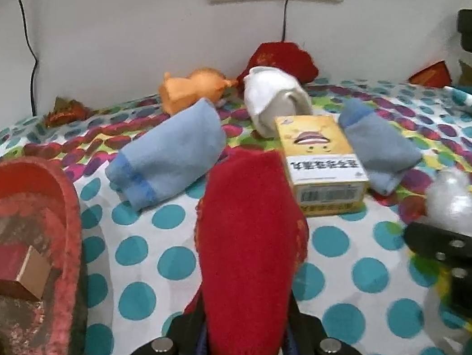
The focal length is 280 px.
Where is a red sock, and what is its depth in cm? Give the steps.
Pixel: (251, 233)
Edge pixels: (200, 288), (290, 288)
Size in the image = 290 - 200 = 90 px
True size ≈ 3.0 cm
Distance = focal length · true size / size in the image = 280 · 3.0 / 90 = 9.3 cm
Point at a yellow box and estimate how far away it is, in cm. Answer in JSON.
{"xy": [329, 180], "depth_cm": 16.2}
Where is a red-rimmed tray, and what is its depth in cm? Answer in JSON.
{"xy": [23, 200], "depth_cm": 21.5}
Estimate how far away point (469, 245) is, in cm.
10.8
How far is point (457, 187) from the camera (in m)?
0.141
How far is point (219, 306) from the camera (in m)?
0.085
